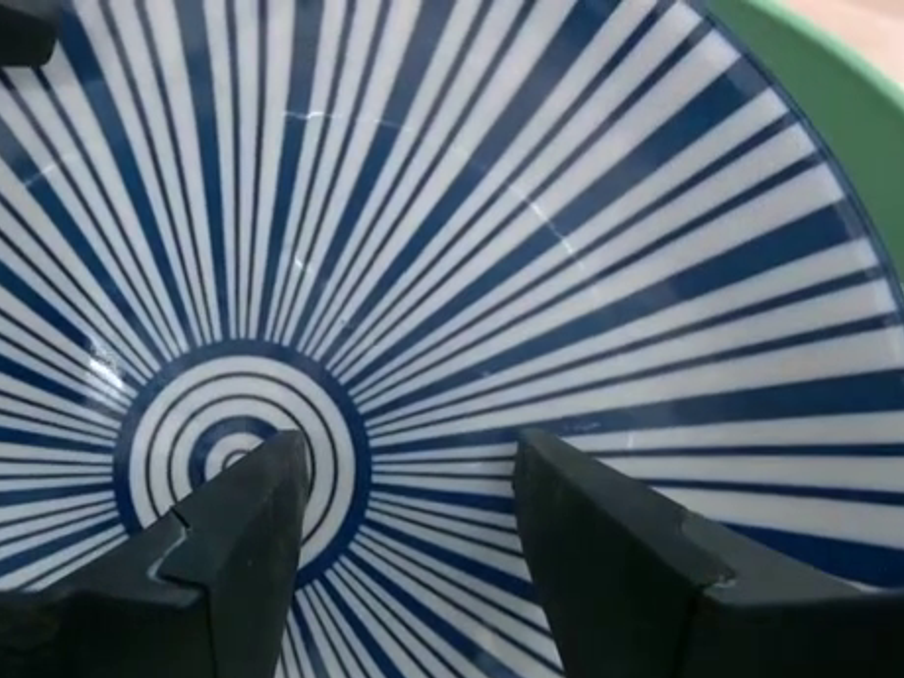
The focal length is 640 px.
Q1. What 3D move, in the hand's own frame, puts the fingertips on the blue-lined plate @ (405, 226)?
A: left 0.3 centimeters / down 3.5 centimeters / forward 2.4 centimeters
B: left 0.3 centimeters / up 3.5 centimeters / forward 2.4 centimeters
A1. B

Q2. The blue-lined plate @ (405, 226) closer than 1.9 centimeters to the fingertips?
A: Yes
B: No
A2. B

